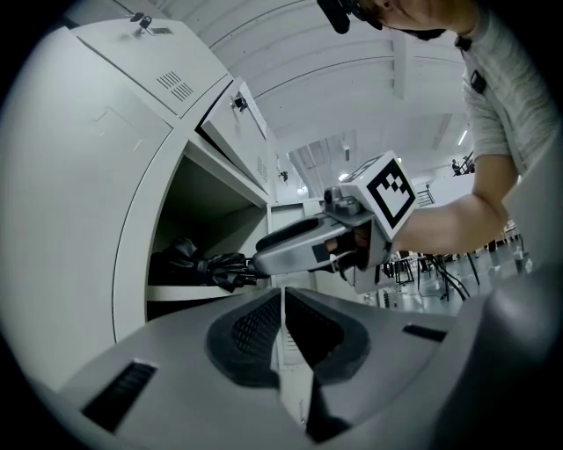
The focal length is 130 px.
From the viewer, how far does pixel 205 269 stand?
215mm

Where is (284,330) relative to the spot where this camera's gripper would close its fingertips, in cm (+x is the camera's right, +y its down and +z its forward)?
(-0.2, 16.5, 12.8)

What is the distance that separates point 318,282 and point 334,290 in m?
0.042

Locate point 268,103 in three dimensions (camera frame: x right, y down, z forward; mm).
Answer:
(-134, -1273, 1072)

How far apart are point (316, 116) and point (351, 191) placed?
5.178ft

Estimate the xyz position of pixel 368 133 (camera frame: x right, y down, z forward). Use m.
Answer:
(2.418, -2.625, 2.876)

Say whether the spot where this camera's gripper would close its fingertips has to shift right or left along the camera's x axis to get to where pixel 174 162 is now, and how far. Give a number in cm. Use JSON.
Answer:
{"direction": "left", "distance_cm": 14.8}

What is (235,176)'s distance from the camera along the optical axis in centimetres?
24.6

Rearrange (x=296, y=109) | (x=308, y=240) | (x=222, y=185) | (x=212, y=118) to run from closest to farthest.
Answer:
1. (x=308, y=240)
2. (x=212, y=118)
3. (x=222, y=185)
4. (x=296, y=109)

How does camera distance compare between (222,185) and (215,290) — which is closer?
(215,290)

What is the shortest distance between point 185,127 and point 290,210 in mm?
284

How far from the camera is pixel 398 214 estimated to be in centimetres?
10.5

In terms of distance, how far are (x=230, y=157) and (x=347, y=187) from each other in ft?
0.729

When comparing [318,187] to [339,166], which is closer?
[339,166]

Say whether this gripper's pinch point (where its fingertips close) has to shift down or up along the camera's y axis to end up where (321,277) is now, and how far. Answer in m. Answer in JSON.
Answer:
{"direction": "down", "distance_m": 0.062}

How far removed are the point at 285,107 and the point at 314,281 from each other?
1.625m

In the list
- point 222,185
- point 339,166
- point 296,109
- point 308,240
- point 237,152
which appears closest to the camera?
point 308,240

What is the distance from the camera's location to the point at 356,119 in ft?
3.493

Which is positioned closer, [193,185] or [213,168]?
[213,168]

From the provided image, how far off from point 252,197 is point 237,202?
75mm

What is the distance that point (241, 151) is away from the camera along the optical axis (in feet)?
0.819

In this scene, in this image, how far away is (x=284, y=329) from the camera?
0.239m

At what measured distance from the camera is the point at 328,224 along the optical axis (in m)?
0.133

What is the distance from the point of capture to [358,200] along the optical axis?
0.118 metres

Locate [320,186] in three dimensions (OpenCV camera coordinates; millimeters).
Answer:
(1480, -1521, 4834)

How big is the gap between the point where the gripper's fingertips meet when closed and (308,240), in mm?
45

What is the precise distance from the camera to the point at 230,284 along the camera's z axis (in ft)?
0.702
